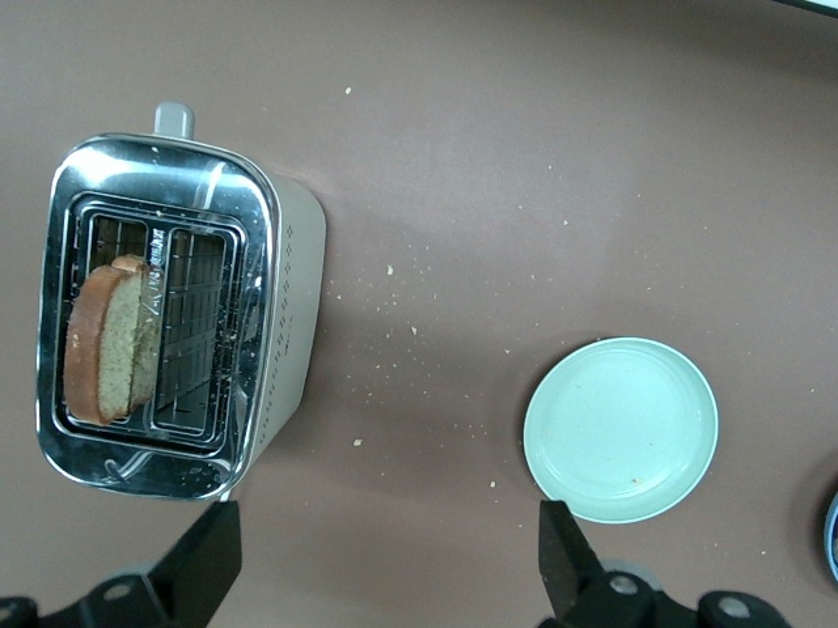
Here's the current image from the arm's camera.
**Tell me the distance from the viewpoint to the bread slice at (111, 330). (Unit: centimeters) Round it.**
30

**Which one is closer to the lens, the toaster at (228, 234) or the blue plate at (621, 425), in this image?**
toaster

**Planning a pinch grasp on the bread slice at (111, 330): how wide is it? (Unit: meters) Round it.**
0.06

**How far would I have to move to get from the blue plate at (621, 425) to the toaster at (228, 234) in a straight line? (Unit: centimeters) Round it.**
42

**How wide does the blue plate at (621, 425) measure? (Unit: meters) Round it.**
0.20

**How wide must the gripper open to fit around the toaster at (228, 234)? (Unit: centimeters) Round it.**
21

